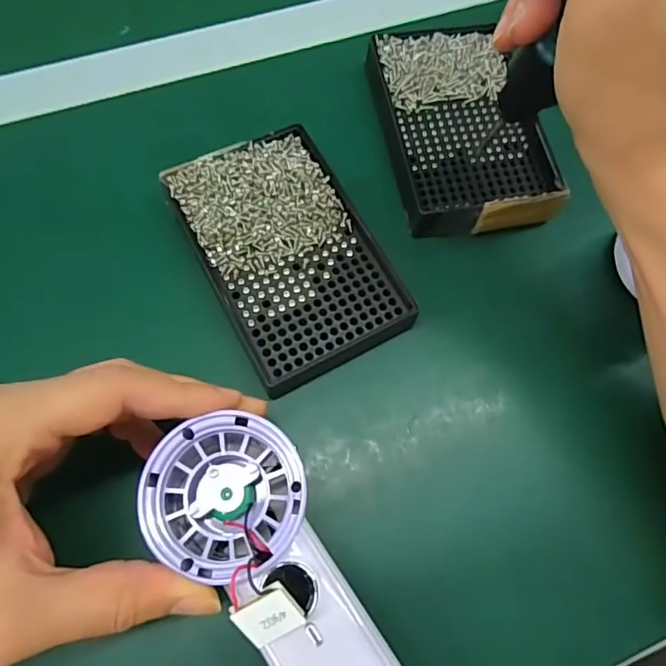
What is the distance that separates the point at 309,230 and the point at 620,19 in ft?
0.548

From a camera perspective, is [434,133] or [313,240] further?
[434,133]

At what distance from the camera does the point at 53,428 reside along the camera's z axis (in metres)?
0.171

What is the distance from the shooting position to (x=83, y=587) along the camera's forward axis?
0.169 metres

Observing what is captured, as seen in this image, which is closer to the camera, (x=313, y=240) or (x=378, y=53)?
(x=313, y=240)

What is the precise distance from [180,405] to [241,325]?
7.4 centimetres

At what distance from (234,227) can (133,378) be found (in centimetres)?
11.5

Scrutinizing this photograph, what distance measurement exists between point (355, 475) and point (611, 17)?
208 mm

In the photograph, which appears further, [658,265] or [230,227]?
[230,227]

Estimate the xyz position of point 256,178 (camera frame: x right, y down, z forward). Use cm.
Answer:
(-4.2, -8.5, 28.6)

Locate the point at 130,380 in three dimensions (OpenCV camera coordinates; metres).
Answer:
(-0.075, 0.017, 0.190)

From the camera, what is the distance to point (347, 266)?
282 millimetres

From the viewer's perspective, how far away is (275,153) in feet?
0.964

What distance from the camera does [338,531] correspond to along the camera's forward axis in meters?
0.246

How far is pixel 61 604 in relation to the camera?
6.49 inches

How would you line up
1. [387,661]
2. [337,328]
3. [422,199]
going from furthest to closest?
[422,199] > [337,328] > [387,661]

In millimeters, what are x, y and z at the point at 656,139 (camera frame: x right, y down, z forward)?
(109, -65, 175)

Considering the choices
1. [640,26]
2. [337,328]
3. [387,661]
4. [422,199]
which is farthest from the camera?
[422,199]

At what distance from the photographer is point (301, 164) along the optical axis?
0.293m

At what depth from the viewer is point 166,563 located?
0.185m

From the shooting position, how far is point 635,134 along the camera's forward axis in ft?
0.576

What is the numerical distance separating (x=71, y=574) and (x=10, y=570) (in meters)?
0.018

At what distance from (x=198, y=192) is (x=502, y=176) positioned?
176 millimetres
